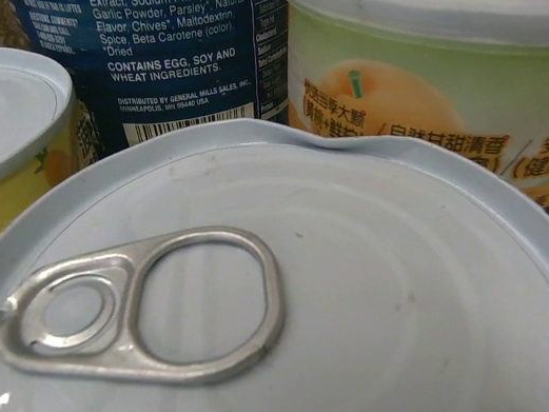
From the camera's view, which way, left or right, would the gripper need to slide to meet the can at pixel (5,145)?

left

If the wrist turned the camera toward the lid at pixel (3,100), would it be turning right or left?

left

